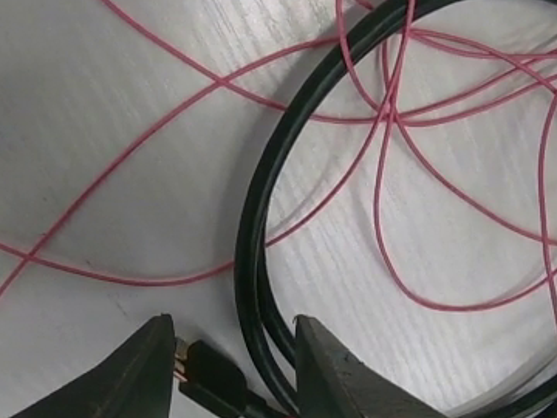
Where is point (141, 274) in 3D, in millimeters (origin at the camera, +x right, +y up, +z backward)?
(-36, -17, -154)

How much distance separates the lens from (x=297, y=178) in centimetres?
15.6

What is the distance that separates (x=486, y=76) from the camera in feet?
0.524

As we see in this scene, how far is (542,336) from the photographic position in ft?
0.618

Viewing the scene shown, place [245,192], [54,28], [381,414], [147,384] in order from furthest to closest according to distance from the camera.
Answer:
[245,192] → [54,28] → [147,384] → [381,414]

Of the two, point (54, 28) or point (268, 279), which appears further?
point (268, 279)

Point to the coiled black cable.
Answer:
(254, 228)

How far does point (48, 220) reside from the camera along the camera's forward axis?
0.145 m

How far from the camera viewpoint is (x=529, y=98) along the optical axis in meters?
0.164

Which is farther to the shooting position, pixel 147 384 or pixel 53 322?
pixel 53 322

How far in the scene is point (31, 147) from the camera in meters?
0.140

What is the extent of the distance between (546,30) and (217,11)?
0.083 metres

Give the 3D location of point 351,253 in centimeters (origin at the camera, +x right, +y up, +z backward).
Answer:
(2.0, -1.2, -16.5)

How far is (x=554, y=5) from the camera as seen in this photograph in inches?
6.23

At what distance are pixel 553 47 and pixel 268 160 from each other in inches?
3.13

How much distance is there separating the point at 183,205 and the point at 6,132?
0.045 meters

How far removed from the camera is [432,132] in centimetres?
16.0

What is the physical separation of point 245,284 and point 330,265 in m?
0.026
